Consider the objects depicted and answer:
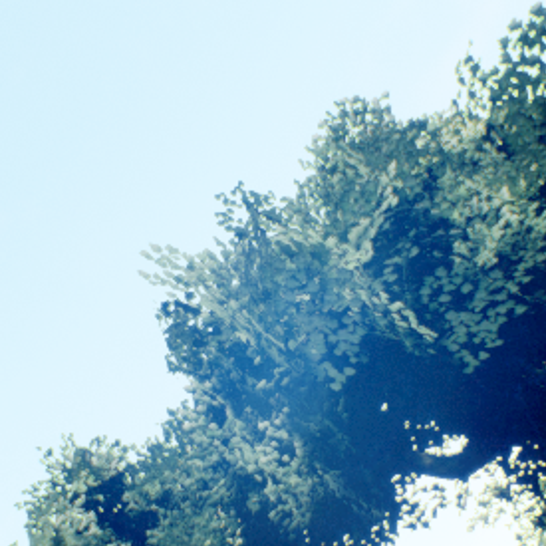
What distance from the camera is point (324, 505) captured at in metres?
22.9

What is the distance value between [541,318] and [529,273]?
1.30 meters

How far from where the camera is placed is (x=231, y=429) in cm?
2259

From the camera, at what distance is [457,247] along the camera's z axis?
1723 centimetres

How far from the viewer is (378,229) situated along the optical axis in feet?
59.6

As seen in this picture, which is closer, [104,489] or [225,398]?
[225,398]

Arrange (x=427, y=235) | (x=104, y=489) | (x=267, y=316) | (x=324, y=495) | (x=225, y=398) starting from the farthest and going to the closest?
(x=104, y=489) > (x=225, y=398) > (x=324, y=495) > (x=427, y=235) > (x=267, y=316)

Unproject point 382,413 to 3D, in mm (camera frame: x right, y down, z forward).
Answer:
(4086, 5417, 23631)

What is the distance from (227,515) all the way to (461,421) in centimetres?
1444

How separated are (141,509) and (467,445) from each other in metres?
21.8

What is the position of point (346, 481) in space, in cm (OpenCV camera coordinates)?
(249, 721, 2115)

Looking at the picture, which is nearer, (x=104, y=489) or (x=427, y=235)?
(x=427, y=235)

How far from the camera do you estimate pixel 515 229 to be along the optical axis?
58.3ft

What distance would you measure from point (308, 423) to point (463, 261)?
8.30 m

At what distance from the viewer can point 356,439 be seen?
934 inches

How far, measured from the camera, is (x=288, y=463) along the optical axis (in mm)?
22525

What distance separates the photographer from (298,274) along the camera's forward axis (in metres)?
15.0

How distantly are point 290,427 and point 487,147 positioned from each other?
441 inches

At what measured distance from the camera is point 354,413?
80.7 ft

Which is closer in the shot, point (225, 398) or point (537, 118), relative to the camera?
point (537, 118)

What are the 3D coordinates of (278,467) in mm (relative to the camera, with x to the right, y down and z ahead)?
(195, 7126, 22360)

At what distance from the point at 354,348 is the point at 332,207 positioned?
19.6 ft

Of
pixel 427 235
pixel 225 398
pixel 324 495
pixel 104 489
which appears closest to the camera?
pixel 427 235
